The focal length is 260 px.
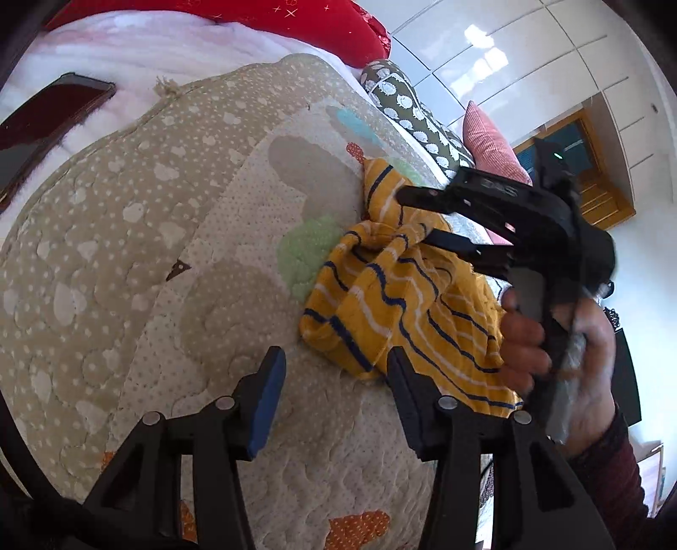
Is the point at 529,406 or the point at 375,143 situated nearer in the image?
the point at 529,406

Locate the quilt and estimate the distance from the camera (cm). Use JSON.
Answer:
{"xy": [127, 254], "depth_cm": 9.4}

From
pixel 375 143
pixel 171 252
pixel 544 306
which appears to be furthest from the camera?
pixel 375 143

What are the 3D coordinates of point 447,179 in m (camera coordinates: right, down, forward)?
(0.308, -0.293, 0.635)

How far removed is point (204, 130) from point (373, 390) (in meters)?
0.232

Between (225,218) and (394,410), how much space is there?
6.97 inches

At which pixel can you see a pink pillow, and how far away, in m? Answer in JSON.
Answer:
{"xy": [491, 140], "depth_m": 0.556}

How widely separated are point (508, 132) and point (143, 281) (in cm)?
240.8

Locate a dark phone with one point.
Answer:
[51,114]

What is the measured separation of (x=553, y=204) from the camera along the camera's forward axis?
0.110 metres

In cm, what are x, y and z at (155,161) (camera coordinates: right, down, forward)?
(-11.3, -7.7, 12.0)

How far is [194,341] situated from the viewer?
0.106 meters

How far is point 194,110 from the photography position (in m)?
0.153

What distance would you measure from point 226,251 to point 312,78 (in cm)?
37.1

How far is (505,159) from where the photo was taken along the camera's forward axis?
50.7cm

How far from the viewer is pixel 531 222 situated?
12.4 cm

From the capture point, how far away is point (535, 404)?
0.384 ft

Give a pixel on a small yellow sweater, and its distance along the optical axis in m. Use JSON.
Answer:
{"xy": [406, 296], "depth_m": 0.163}

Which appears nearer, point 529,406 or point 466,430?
point 466,430

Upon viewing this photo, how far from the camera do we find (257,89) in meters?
0.213

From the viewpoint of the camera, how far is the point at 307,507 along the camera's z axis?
4.20 inches
